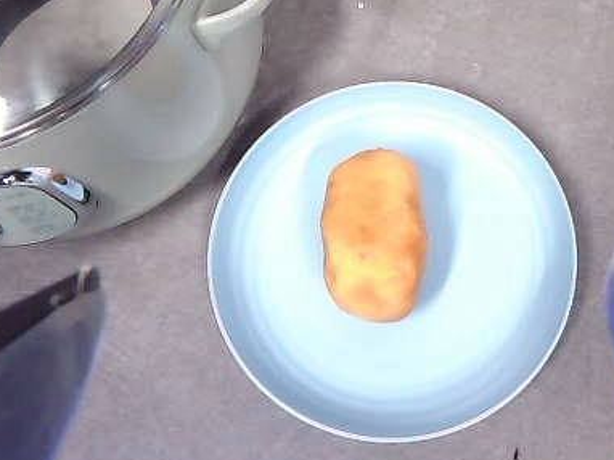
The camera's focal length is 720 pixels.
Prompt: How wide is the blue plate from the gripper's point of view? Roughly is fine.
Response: 8 in

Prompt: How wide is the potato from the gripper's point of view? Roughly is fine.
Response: 2 in

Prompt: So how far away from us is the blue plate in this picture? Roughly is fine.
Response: 15 in

